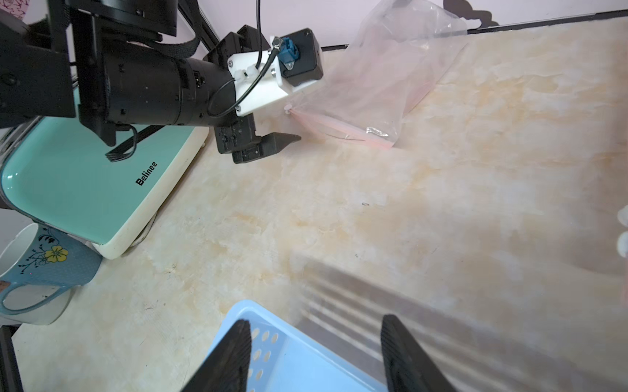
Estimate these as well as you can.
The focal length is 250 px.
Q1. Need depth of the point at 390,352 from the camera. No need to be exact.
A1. 3 inches

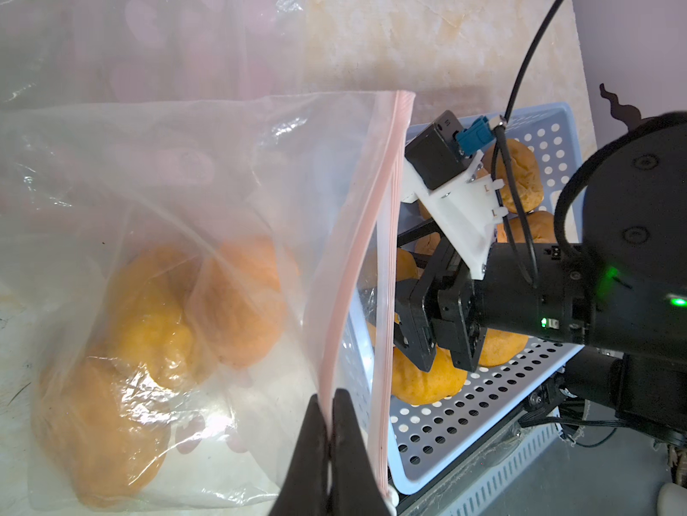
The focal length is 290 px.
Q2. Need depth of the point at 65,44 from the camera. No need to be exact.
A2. 7 inches

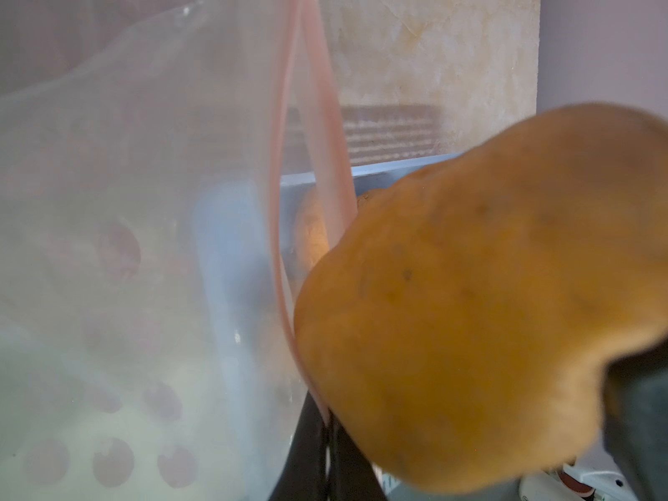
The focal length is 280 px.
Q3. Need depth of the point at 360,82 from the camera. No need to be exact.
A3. 12 inches

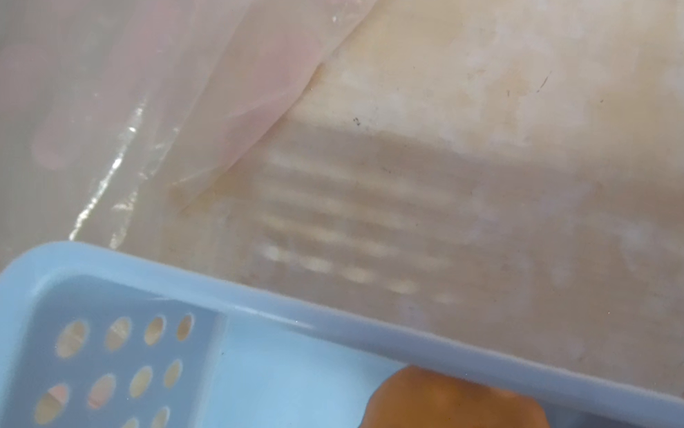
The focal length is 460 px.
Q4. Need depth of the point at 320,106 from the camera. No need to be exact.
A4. 8 inches

